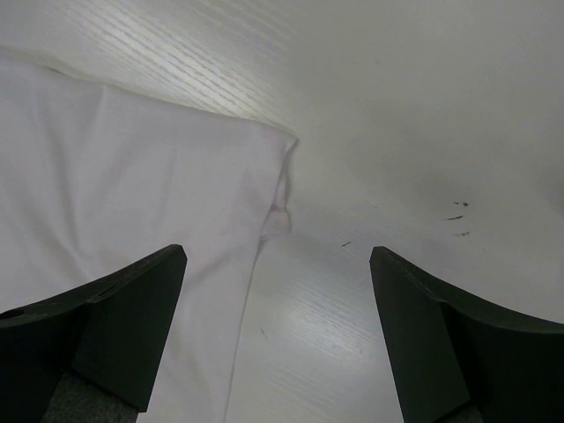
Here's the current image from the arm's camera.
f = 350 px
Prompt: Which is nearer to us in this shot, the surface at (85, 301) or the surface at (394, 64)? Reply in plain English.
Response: In the comparison between the surface at (85, 301) and the surface at (394, 64), the closer to the camera is the surface at (85, 301).

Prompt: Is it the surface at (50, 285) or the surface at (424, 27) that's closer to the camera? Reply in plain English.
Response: Between the surface at (424, 27) and the surface at (50, 285), the nearer to the camera turns out to be the surface at (424, 27).

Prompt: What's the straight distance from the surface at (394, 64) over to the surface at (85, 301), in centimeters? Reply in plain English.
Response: Straight-line distance, the surface at (394, 64) to the surface at (85, 301): 22 cm.

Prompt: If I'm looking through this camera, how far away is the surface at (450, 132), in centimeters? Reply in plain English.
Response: In camera coordinates, the surface at (450, 132) has a depth of 23 cm.

